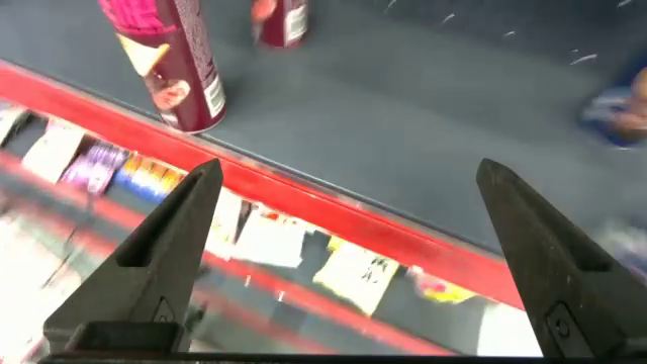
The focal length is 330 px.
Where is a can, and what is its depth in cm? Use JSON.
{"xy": [160, 29], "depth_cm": 23.0}
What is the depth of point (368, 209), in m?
0.296
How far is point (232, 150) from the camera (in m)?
0.322
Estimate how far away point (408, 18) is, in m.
0.451
